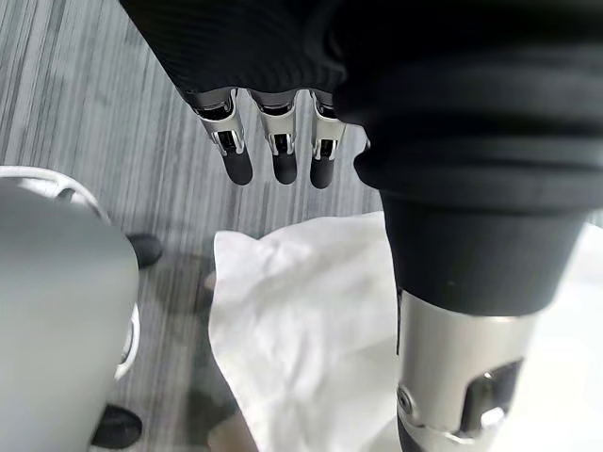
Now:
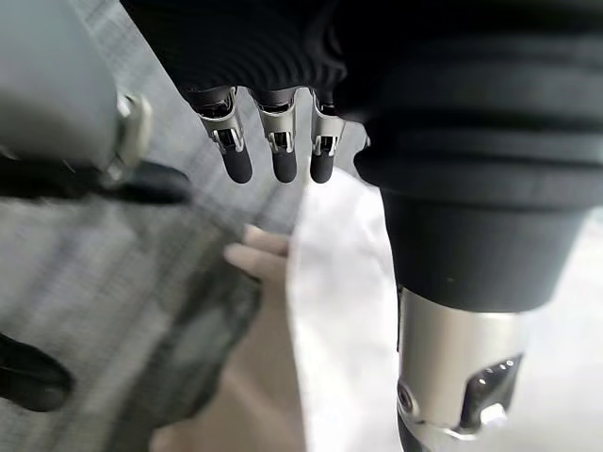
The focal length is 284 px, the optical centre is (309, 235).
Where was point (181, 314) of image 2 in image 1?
[200, 336]
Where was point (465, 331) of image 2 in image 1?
on the gripper
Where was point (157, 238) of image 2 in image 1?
[152, 282]
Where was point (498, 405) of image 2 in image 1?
on the gripper
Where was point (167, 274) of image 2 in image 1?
[174, 309]
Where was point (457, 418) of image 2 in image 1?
on the gripper
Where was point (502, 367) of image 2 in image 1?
on the gripper
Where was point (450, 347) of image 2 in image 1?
on the gripper
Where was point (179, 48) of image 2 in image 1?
on the gripper
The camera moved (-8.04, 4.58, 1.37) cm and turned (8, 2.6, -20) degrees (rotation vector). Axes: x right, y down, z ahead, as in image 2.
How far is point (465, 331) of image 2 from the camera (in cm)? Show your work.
In image 1: it moves with the camera, so can't triangulate
Estimated depth ≈ 6.3 cm
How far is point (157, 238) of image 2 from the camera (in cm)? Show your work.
In image 1: (152, 282)
Lens distortion: small
Without the rotation = (152, 282) rotated by (-8, -2.6, 20) degrees = (118, 262)
Shift in x = 118 - 157 = -39 px
Pixels from centre = 118 - 309 = -191 px
Depth = (focal length · move right - pixels from centre · move ahead) / shift = (284 · (-8.04) - (-191) · 1.37) / (-39) = (-2283.36 - (-261.67)) / (-39) = -2021.69 / (-39) = 51.8 cm
